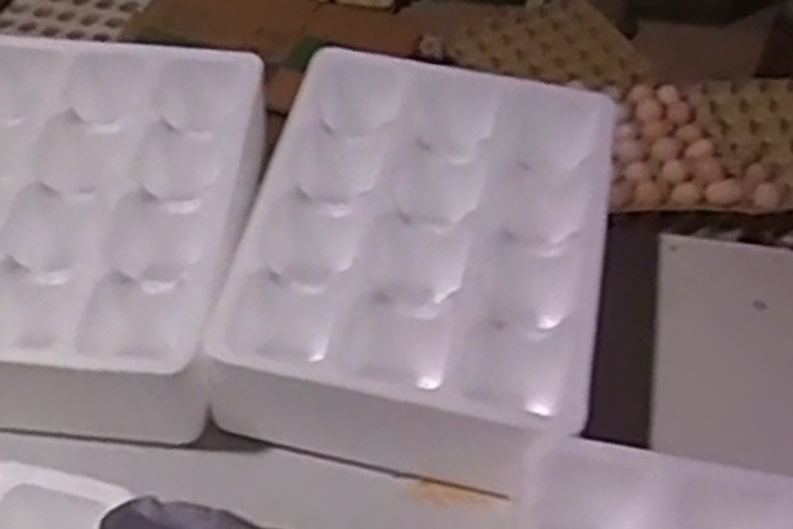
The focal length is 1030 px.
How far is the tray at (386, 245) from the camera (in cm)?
57.5
